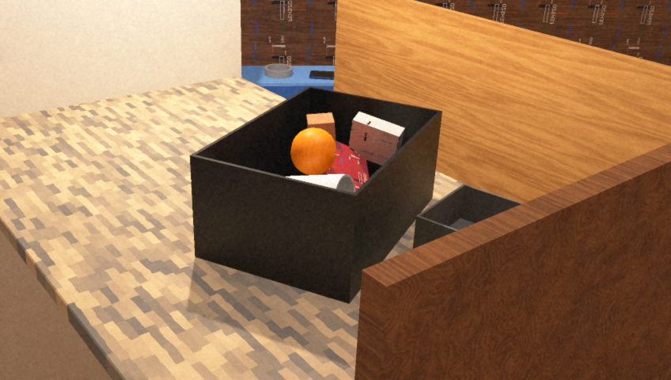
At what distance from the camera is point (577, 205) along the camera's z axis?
47.5 cm

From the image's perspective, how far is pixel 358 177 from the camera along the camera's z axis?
1.189m

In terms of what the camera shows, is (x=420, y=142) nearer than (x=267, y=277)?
No

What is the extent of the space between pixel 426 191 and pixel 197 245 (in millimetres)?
418

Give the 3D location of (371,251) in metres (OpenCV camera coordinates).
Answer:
(0.053, 0.090, 1.035)

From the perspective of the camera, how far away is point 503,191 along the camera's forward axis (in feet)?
5.788

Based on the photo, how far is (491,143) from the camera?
175.6 centimetres

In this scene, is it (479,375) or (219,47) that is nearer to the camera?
(479,375)

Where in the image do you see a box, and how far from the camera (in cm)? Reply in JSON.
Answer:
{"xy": [375, 138], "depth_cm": 120.0}

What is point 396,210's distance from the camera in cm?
110.9

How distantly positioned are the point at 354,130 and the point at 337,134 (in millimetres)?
127

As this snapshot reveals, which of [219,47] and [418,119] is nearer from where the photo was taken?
[418,119]

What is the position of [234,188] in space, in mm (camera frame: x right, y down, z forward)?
(-143, -2, 1002)

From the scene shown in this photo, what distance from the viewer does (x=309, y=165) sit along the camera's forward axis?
1.105 meters

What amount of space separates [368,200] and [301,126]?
0.392 m

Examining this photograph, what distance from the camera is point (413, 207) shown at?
119.6 cm

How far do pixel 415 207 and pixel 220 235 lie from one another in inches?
13.82

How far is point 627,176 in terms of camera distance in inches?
20.32
